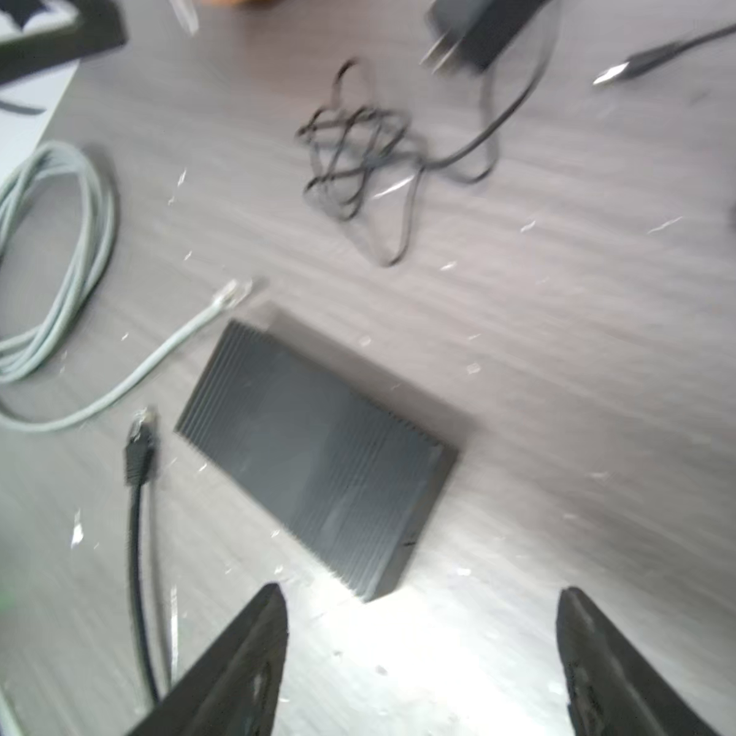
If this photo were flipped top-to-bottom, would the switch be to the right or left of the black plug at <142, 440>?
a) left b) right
b
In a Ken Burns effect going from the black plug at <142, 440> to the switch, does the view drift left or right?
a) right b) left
a
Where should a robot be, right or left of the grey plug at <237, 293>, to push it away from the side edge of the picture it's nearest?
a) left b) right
a
